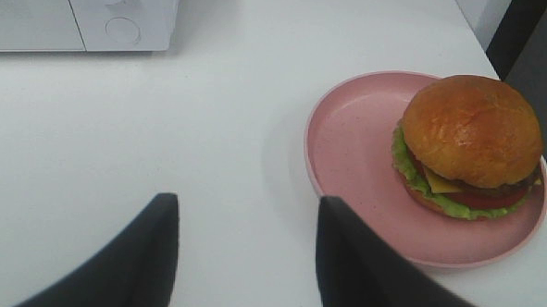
**Question:** Give me the fingertip distance to the burger at pixel (471, 144). Report lengths in m. No need to be exact.
**Answer:** 0.27 metres.

**Question:** Determine the left-right offset of the round pink plate at pixel (352, 142) from the fingertips. Report lengths in m. No need to be exact.
**Answer:** Right: 0.10 metres.

